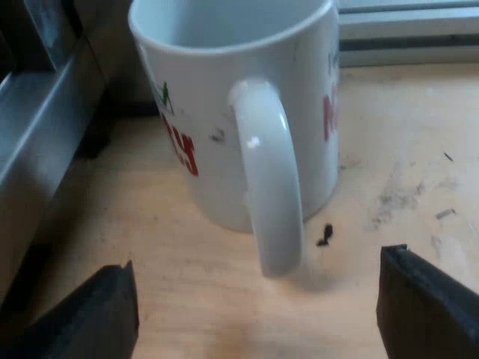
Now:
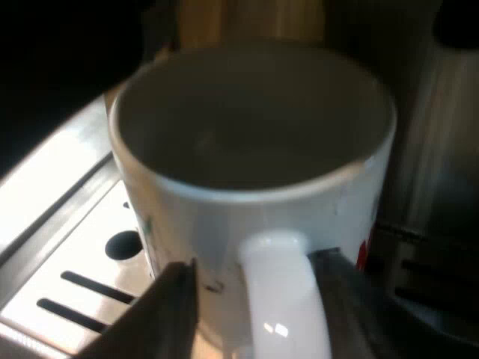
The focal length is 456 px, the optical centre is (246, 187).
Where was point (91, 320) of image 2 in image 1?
out of view
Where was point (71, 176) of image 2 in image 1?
out of view
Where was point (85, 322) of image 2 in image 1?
out of view
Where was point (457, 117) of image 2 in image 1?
out of view
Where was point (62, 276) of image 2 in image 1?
out of view
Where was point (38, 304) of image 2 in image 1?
out of view
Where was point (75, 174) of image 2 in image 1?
out of view
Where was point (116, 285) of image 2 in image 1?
out of view
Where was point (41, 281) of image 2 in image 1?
out of view
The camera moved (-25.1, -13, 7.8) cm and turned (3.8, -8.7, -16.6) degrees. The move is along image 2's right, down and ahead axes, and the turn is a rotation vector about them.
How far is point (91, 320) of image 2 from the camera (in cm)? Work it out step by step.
Match in image 1: out of view, so can't triangulate
Depth by eye ≈ 20.0 cm
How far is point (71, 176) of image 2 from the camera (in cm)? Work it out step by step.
Match in image 1: out of view, so can't triangulate
Depth by eye ≈ 27.9 cm
